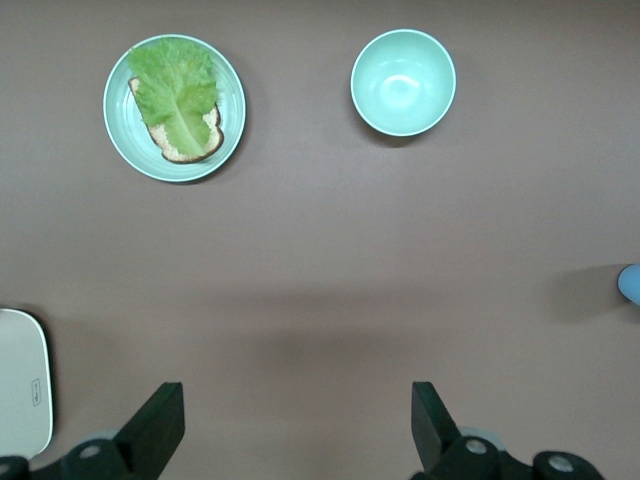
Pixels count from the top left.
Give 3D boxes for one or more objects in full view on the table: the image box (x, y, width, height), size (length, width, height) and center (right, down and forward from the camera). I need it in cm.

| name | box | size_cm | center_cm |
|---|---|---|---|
| mint green bowl | [351, 29, 105, 107] | [13.2, 12.7, 4.7] | [10.9, -20.9, 52.5] |
| mint green plate | [103, 34, 143, 148] | [19.5, 19.4, 2.2] | [-20.2, -18.3, 54.7] |

